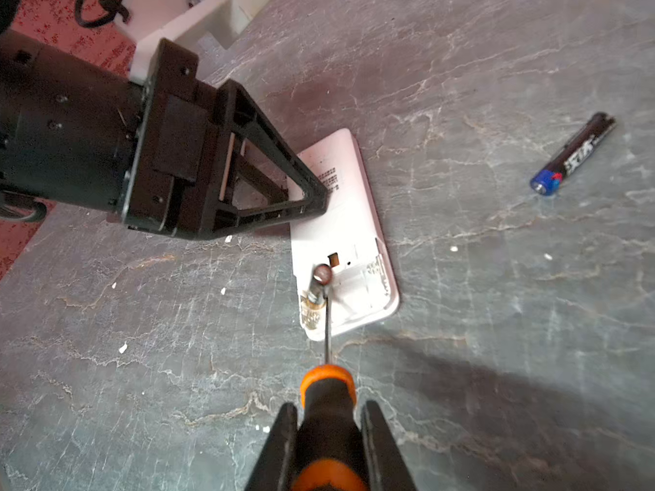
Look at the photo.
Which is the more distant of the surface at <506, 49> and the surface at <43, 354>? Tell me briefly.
The surface at <43, 354> is further.

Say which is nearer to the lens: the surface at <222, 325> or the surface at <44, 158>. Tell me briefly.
Should be the surface at <44, 158>.

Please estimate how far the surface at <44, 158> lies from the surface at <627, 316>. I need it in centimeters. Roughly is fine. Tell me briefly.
Just about 22 centimeters.

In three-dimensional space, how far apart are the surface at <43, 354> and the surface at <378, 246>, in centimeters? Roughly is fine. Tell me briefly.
Around 35 centimeters.

